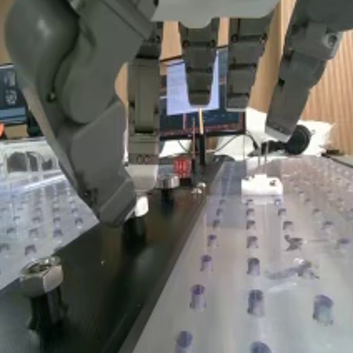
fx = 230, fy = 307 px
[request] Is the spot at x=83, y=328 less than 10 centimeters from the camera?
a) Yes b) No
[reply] a
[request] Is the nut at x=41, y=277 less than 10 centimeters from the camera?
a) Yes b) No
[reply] a
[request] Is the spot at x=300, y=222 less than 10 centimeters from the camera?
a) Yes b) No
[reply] b
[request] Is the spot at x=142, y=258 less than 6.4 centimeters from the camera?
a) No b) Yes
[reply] a
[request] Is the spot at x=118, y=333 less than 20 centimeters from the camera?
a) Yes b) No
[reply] a
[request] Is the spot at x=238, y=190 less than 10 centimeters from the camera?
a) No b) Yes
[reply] a
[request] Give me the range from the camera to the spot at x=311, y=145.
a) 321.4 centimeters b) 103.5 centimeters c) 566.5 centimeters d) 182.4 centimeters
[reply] b
